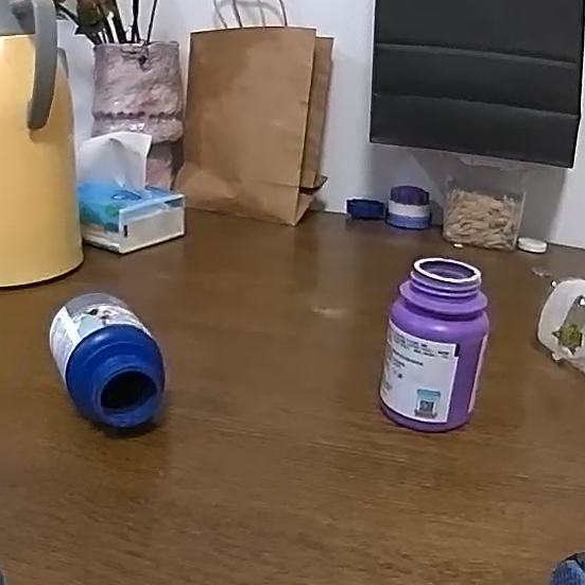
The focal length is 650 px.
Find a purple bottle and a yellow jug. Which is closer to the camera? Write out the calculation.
Purple bottle: at (437, 320), depth: about 37.5 cm
Yellow jug: at (7, 119), depth: about 53.0 cm
Depths: 37.5 < 53.0
Answer: purple bottle
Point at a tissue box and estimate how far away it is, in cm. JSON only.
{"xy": [119, 219], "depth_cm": 68.3}
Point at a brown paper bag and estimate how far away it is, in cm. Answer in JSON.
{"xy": [255, 81], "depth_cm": 81.1}
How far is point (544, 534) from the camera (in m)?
0.318
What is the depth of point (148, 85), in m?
0.819
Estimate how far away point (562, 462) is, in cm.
37.9
